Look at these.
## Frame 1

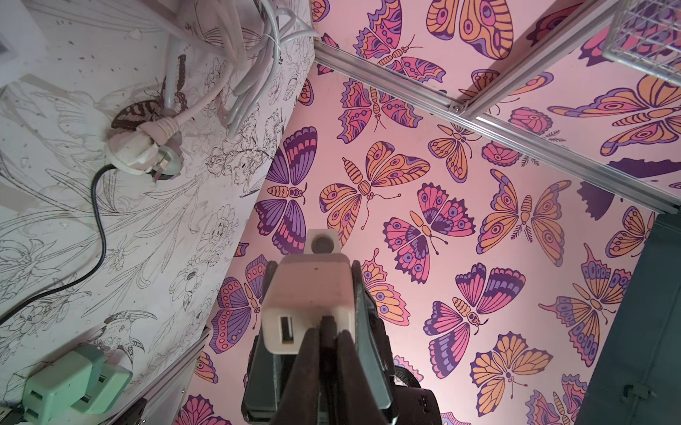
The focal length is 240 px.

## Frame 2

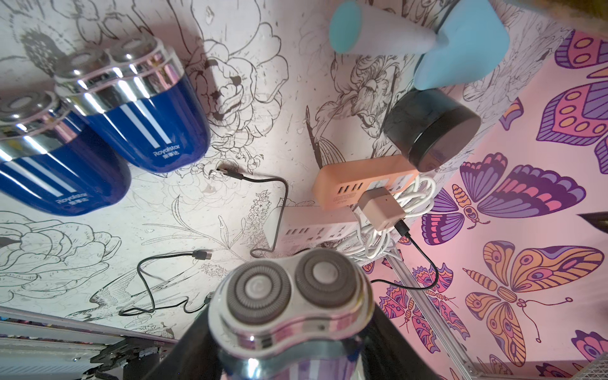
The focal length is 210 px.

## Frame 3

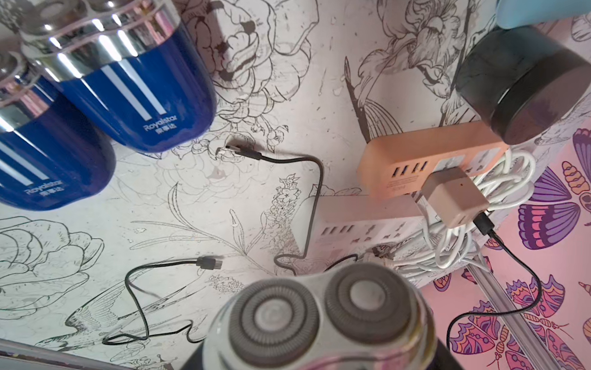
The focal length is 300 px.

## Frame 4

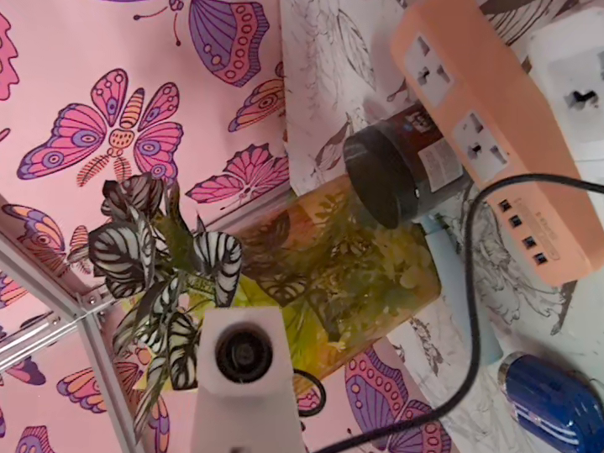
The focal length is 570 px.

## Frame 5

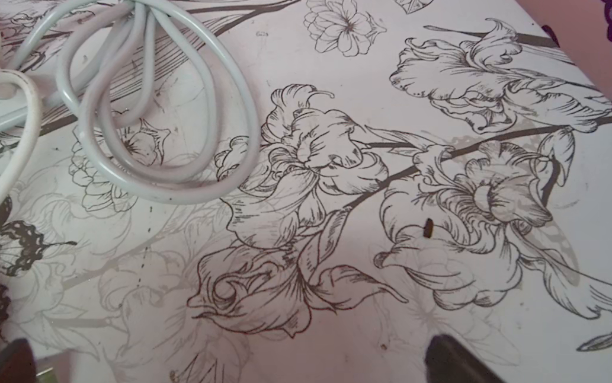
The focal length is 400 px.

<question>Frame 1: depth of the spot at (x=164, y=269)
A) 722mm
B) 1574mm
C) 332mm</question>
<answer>C</answer>
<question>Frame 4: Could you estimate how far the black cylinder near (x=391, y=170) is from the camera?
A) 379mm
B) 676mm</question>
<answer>A</answer>
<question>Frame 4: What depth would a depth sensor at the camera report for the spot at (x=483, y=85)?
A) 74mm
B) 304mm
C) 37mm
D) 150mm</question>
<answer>B</answer>
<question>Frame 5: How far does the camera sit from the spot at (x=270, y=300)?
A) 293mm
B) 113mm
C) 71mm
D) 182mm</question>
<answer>D</answer>
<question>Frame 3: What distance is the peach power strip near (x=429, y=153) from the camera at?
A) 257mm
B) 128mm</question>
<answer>A</answer>
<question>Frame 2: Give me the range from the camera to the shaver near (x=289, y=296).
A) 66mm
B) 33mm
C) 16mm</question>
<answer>A</answer>
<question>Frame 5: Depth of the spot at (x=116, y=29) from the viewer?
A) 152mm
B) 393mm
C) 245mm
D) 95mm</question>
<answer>C</answer>
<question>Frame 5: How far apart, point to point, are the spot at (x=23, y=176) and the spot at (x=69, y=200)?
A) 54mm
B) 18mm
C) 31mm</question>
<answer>C</answer>
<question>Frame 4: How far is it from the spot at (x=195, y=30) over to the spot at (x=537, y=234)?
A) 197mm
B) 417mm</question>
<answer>B</answer>
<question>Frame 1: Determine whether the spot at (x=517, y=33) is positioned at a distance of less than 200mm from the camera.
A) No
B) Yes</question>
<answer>A</answer>
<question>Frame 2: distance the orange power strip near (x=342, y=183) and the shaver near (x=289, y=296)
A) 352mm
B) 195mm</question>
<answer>B</answer>
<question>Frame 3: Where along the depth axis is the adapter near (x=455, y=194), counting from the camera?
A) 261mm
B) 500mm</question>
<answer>A</answer>
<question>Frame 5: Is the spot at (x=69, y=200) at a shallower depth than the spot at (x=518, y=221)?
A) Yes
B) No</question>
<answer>A</answer>
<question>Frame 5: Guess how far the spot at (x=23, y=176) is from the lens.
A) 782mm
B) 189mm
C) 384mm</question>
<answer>B</answer>
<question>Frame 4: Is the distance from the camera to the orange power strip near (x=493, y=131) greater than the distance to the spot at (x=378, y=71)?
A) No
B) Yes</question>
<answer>A</answer>
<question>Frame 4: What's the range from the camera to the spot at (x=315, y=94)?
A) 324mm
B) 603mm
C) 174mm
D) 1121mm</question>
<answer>B</answer>
